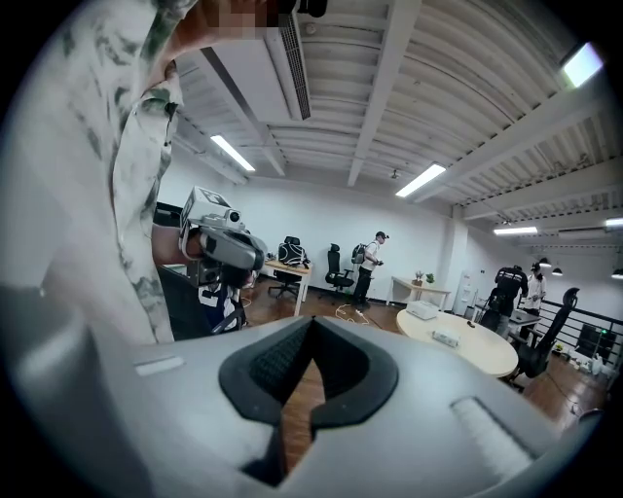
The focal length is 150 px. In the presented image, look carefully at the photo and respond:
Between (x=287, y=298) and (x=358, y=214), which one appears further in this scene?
(x=358, y=214)

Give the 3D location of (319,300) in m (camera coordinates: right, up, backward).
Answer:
(0.142, -1.134, -2.981)

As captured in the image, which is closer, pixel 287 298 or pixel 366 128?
pixel 366 128

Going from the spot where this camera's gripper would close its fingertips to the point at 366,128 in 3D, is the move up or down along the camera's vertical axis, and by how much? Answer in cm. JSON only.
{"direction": "up", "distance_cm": 149.7}

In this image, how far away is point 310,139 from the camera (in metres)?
2.312

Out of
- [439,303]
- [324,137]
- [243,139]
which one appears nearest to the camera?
[324,137]

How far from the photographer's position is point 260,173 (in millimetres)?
3488

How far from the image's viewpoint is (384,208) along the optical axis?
332.2 centimetres

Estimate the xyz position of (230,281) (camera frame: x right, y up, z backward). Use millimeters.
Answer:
(-131, -56, -212)

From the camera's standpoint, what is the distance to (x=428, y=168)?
1.431 m

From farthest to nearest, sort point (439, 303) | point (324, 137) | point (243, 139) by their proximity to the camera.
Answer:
point (439, 303) > point (243, 139) > point (324, 137)

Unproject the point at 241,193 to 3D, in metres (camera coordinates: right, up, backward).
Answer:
(-1.967, 1.473, -3.709)

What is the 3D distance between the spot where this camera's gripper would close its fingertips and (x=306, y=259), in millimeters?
2187

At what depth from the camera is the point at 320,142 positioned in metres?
2.334

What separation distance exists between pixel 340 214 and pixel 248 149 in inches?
102.85

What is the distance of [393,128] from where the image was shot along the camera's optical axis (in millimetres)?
1588

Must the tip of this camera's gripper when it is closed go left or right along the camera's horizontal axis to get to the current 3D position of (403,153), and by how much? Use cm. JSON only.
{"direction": "right", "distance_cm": 155.0}

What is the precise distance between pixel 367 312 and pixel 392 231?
78.24 inches

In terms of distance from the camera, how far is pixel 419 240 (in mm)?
3251

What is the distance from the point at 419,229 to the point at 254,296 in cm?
406.2

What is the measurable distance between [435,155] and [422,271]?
2747 millimetres

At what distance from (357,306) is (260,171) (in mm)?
4031

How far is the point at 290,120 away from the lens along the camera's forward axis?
1.533m

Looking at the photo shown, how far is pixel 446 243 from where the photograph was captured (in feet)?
10.381

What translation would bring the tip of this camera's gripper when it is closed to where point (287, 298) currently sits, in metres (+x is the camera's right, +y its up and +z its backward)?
(-0.491, -0.967, -2.664)

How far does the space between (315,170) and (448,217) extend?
371.8 cm
